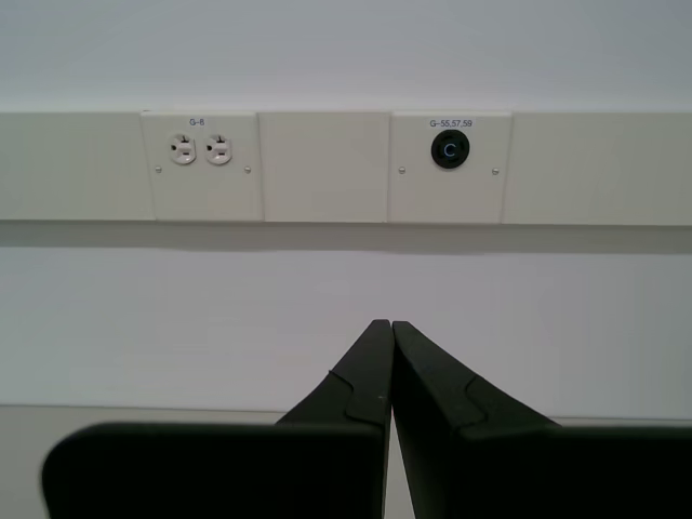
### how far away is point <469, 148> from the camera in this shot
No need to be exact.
44 centimetres

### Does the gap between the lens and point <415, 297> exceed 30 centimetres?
yep

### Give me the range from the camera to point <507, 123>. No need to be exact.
44 centimetres

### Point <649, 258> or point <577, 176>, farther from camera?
point <649, 258>

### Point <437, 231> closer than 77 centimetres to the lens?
yep

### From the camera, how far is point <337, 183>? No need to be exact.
45 centimetres

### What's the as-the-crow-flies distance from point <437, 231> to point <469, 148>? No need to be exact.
11 centimetres

